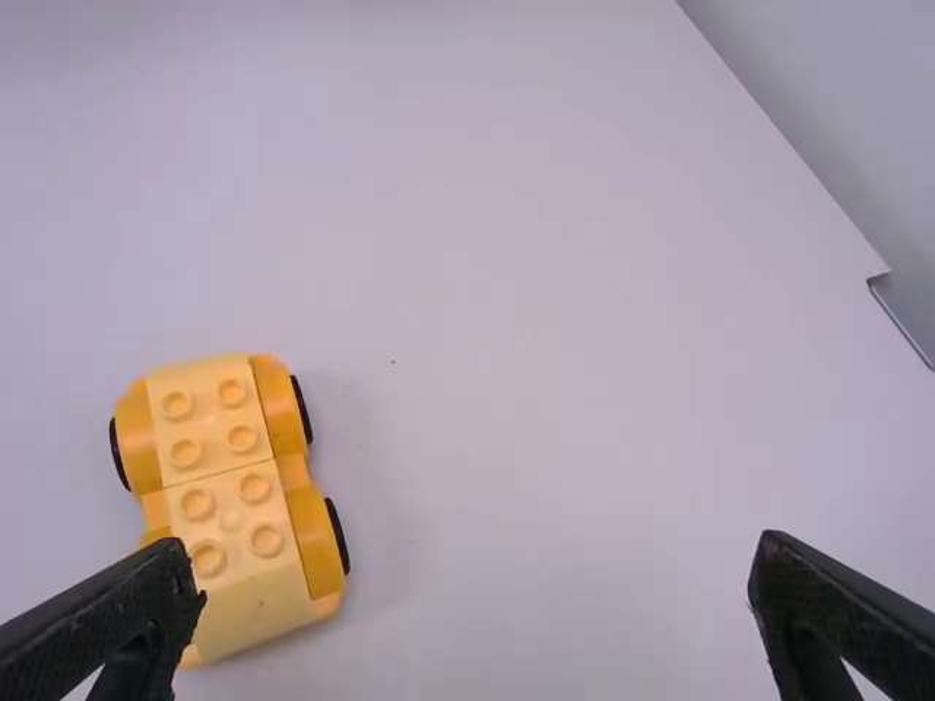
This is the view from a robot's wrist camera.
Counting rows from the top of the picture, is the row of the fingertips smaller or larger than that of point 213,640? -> smaller
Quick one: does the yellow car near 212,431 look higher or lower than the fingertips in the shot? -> higher
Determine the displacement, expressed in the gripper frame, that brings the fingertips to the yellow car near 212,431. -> left by 8.0cm, down by 2.4cm and forward by 7.7cm
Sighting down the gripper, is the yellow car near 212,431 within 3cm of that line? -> no
